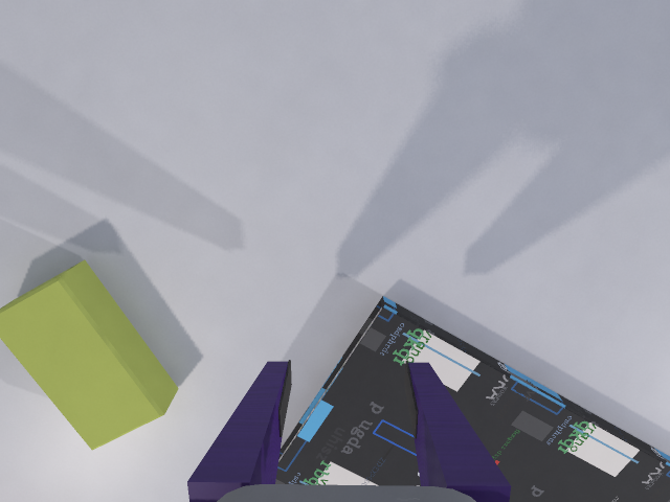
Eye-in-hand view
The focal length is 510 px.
Let me know the depth of the block at <87, 356>. Measure in cm. Tell me briefly.
=> Looks like 19.9 centimeters.
Estimate the camera's range to the surface at <628, 491>. Measure in cm. Tell me briefly.
=> Roughly 23.0 centimeters.
Checking: how far is the surface at <53, 293> from my camera right now, in cm? Answer in a sentence.
=> Its depth is about 19.1 centimeters.
Answer this for the image: the surface at <617, 393> closer to the camera than the surface at <258, 137>?
=> No
What's the z-distance of the surface at <559, 478> from the camera, in cm? Answer in a sentence.
=> I'd say 22.8 centimeters.
What distance separates the surface at <350, 217> from the camera, in cm? Tell me briefly.
=> 20.4 centimeters.
What's the camera's distance to the surface at <543, 184>, in cm? Tell me briefly.
=> About 19.9 centimeters.
